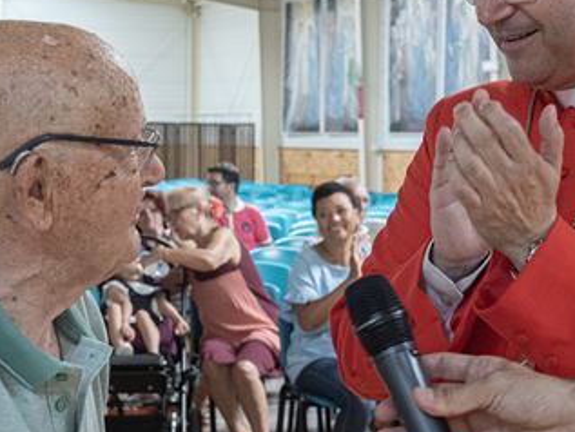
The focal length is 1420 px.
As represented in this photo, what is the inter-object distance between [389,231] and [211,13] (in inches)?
1026

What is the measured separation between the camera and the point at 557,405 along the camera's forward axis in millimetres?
1248

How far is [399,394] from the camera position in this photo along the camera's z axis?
1.28m

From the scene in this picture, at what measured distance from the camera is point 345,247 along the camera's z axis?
21.5ft

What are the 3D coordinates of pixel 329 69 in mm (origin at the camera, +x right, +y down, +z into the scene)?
(662, -2317, 22597)

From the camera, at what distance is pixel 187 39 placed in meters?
28.2

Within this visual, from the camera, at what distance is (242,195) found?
16.7m

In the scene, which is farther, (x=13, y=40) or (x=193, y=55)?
(x=193, y=55)

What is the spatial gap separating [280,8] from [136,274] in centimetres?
1789

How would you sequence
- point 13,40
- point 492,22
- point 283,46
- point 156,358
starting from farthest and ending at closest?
point 283,46 → point 156,358 → point 492,22 → point 13,40

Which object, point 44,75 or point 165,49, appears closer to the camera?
point 44,75

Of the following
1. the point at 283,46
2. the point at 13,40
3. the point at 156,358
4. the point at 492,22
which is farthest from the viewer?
the point at 283,46

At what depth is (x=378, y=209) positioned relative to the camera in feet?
40.5

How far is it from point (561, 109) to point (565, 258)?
415 mm

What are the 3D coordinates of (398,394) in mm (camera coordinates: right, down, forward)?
(100, 161, 1280)

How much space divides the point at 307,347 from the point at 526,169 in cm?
519

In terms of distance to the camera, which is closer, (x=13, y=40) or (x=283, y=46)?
(x=13, y=40)

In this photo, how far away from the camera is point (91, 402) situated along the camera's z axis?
1444 millimetres

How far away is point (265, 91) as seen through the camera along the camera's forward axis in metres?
24.1

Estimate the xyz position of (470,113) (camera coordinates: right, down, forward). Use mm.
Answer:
(183, -102, 1421)

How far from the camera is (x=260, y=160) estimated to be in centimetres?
2435

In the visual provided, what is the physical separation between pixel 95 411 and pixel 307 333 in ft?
16.6

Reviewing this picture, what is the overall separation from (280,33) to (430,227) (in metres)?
22.8
